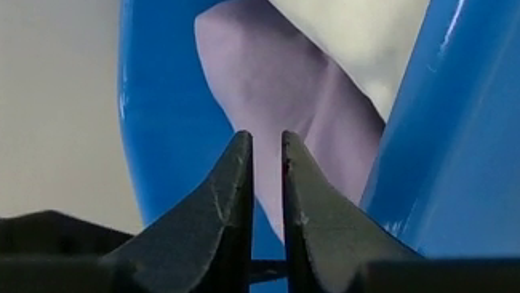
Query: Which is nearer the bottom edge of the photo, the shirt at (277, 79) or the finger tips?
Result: the finger tips
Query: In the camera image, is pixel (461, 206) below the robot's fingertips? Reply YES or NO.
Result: YES
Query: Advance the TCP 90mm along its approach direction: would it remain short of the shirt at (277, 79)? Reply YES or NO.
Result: YES
